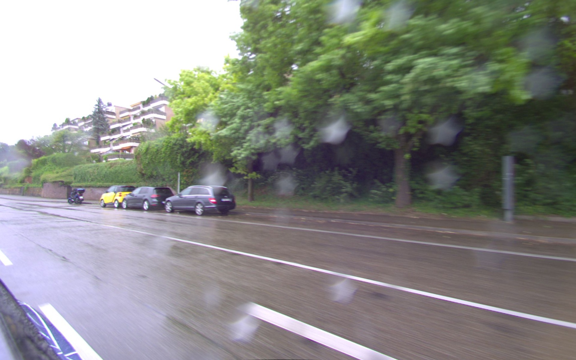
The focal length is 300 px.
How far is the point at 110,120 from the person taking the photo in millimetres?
73581

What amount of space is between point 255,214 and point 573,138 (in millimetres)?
14156

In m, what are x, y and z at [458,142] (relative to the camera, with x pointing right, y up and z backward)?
(10.51, 2.16, -18.01)

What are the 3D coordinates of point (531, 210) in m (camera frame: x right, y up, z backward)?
(9.58, -1.17, -11.57)

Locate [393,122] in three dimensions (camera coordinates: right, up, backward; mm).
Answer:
(5734, 2872, -15606)

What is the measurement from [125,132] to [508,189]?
6109cm

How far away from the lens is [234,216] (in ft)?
47.3

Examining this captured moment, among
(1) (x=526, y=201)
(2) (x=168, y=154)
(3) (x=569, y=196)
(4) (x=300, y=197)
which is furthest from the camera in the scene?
(2) (x=168, y=154)

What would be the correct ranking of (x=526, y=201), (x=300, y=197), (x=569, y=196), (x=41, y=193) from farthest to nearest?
(x=41, y=193) → (x=300, y=197) → (x=526, y=201) → (x=569, y=196)

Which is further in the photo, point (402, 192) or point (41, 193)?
point (41, 193)

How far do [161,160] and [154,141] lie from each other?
2765 mm

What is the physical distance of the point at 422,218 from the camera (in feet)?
40.5

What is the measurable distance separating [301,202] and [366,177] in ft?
14.1

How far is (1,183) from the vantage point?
6549 centimetres

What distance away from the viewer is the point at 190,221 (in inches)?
478

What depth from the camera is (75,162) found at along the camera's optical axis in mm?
40271

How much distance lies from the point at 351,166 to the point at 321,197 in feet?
9.06

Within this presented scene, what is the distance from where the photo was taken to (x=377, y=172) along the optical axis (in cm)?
1698

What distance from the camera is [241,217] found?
13731mm

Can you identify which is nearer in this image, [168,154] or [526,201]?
[526,201]

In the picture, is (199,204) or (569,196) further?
(199,204)

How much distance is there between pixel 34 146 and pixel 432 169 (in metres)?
65.7

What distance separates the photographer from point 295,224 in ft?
36.0
